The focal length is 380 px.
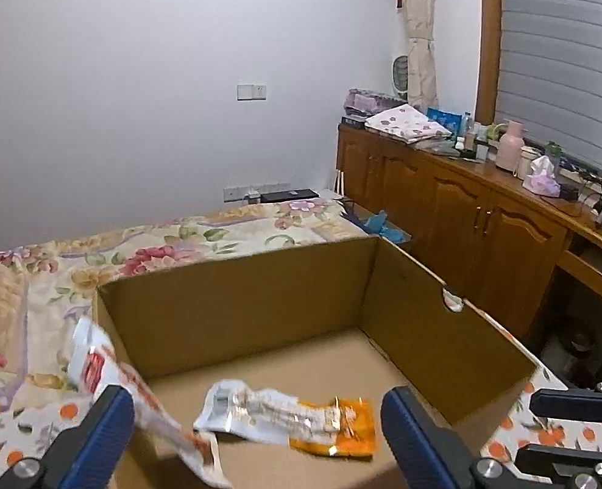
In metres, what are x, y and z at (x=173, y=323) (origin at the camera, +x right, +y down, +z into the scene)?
(-0.121, 0.074, 0.336)

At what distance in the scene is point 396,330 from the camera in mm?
401

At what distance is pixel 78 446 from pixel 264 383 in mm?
309

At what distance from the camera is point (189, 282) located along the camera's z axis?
330 millimetres

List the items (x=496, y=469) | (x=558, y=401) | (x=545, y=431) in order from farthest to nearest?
(x=545, y=431) → (x=558, y=401) → (x=496, y=469)

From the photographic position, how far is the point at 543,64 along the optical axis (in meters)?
1.418

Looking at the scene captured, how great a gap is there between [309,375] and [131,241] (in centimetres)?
101.1

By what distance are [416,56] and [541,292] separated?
4.661 ft

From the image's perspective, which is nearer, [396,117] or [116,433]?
[116,433]

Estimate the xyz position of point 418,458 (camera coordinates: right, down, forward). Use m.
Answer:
(0.032, 0.053, 0.081)

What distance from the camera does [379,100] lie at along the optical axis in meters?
2.036

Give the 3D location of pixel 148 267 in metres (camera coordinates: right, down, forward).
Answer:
(-0.457, 0.063, 1.065)

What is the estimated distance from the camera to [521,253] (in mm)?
1306

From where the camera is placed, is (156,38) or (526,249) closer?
(526,249)

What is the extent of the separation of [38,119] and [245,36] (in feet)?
3.788

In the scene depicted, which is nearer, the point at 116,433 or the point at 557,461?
the point at 116,433

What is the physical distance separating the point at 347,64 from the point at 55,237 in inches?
78.35

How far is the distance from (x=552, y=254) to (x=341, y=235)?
0.818 meters

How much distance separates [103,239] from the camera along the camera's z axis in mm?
1185

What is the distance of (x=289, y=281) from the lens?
0.382 m

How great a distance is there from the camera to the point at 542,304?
1.248 m

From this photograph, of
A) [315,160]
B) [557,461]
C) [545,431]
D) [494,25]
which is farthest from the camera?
[315,160]

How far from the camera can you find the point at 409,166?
1.833 metres
